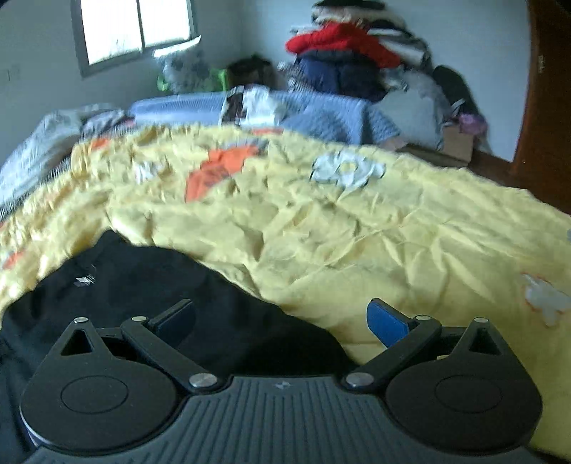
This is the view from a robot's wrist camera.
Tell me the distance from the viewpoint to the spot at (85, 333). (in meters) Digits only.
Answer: 0.07
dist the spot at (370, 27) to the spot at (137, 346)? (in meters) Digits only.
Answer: 1.88
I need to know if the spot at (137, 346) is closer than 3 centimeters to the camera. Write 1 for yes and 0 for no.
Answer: 0
